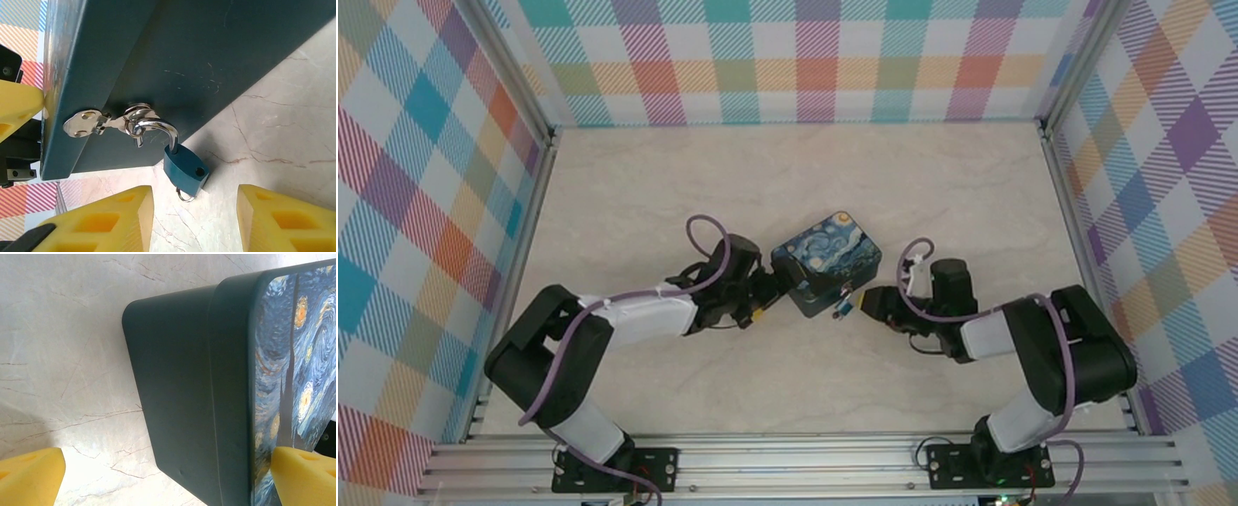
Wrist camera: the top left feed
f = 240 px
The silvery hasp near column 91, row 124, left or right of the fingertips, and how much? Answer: Left: 41 millimetres
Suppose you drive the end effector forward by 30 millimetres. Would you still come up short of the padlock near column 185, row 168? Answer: No
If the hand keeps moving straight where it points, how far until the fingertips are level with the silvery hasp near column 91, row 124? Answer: 13 millimetres
